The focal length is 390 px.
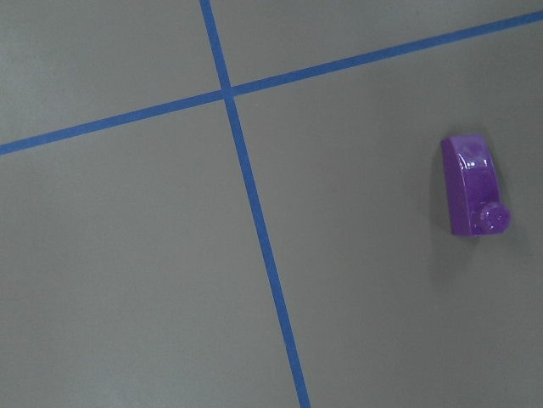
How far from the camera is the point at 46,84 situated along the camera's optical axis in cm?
39.6

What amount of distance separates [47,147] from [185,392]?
0.915 ft

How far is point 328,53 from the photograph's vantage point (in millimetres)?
395

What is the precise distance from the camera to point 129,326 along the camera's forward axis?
1.276 feet

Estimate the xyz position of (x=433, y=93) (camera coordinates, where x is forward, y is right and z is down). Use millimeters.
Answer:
(393, 161, -113)

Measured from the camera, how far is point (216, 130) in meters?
0.39

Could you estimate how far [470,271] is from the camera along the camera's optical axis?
0.39 metres

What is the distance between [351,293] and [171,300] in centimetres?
17.7

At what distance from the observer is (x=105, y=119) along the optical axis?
39.5 cm

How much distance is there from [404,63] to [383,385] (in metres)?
0.32

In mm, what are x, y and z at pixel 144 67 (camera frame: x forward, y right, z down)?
(396, -128, -139)

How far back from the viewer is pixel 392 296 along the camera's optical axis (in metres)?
0.39

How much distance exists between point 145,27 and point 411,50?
0.27m

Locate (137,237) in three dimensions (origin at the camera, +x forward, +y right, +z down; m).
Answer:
(0.391, -0.133, 0.031)

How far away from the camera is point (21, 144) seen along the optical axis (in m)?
0.40

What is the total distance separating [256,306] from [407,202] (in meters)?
0.18

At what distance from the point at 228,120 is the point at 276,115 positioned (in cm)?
4.8

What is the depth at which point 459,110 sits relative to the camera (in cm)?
39.3
